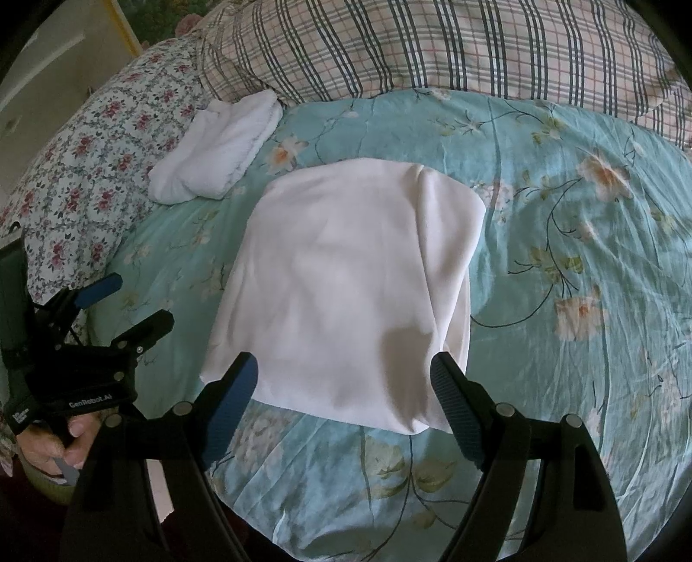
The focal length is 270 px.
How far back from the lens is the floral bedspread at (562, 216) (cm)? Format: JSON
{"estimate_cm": 23.7}
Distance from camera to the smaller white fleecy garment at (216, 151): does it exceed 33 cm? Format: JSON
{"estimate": true}
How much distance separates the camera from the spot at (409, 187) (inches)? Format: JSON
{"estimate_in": 10.2}
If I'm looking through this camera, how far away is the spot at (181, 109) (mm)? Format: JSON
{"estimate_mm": 525}
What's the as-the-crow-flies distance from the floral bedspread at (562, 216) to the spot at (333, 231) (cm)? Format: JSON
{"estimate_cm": 28.2}
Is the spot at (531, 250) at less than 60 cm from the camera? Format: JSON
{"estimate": true}
